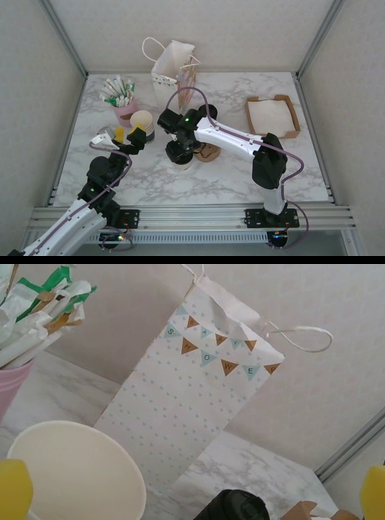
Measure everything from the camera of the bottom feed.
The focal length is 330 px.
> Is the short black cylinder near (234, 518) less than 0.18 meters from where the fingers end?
nope
